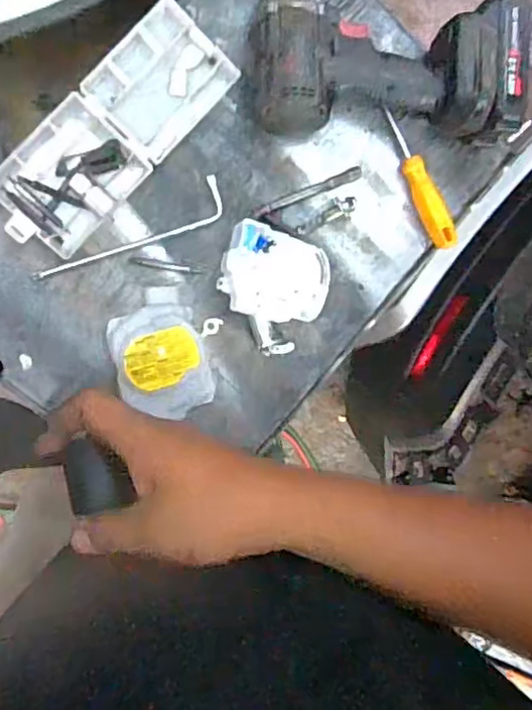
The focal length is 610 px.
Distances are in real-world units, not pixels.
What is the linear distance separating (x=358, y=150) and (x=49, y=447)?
1.232 feet

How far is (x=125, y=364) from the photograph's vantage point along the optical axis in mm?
501

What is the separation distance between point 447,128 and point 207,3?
24.5cm

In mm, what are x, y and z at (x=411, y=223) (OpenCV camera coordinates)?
(139, -125, 576)

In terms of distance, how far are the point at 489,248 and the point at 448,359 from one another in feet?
0.667

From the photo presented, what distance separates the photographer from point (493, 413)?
101.9cm

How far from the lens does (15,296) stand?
0.517m

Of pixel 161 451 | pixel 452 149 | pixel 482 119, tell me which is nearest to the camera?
pixel 161 451

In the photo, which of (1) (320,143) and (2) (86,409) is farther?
(1) (320,143)

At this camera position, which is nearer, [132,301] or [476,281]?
[132,301]

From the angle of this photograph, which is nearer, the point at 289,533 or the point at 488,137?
the point at 289,533

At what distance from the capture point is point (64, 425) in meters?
0.371

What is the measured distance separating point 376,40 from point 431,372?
662mm

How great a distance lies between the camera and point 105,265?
529 millimetres

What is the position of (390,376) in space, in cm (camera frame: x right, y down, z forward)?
(24.8, 4.4, 120.7)

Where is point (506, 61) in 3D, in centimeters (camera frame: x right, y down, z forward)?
(20.1, -24.5, 50.4)

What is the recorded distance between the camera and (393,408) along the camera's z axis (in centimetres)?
120.8

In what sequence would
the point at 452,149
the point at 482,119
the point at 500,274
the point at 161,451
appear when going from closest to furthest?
the point at 161,451
the point at 482,119
the point at 452,149
the point at 500,274

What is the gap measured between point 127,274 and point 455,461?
29.89 inches

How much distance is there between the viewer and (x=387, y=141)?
565 mm

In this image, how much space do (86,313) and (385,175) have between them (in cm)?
30.0

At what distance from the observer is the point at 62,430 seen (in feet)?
1.220

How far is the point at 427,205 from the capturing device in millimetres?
562
